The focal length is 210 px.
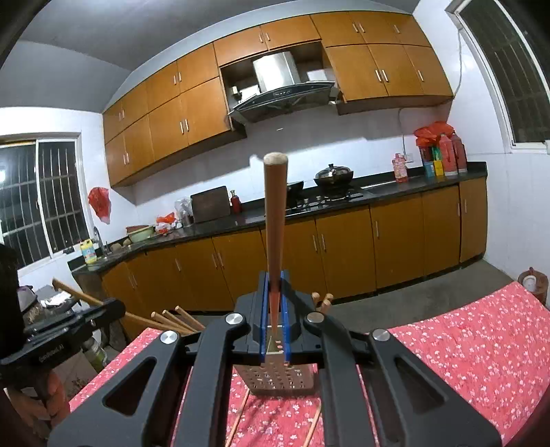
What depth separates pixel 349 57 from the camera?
1.24 meters

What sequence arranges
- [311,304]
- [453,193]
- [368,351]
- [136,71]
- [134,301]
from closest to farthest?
[368,351]
[311,304]
[453,193]
[134,301]
[136,71]

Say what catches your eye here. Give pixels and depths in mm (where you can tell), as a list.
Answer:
- perforated utensil holder (278,378): 292 mm
- red floral tablecloth (464,361)

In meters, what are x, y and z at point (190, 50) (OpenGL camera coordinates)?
(-0.827, 1.702, -1.443)

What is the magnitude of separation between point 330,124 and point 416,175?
964mm

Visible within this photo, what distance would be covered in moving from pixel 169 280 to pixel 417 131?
8.906 ft

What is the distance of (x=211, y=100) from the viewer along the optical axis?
1.50m

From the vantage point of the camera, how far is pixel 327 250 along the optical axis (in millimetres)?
1421

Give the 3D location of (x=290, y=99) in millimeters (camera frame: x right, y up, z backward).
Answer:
(122, 964, -1453)

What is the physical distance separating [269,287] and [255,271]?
1.48 metres

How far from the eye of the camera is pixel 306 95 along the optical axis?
1423 mm

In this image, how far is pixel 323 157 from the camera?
1.82 metres

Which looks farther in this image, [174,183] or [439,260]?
[174,183]

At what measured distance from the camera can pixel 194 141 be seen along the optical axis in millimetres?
1613

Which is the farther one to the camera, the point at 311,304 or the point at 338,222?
the point at 338,222

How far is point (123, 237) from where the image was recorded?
6.609ft

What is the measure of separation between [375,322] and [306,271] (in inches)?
24.21

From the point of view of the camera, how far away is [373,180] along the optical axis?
1769 millimetres
